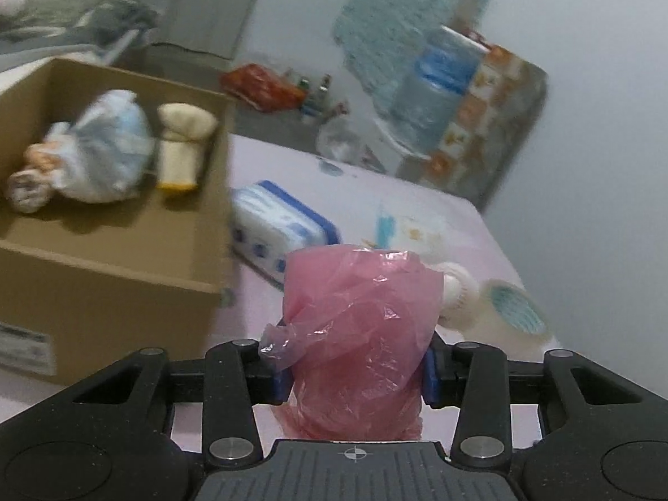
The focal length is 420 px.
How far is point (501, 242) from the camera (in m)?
1.208
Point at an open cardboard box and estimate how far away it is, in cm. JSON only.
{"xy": [72, 260], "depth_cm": 15.7}
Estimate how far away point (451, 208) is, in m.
0.721
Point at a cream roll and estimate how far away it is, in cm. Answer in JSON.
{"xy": [183, 150], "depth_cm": 40.2}
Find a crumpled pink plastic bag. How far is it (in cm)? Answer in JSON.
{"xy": [361, 340], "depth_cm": 10.6}
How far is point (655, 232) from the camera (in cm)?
77.1
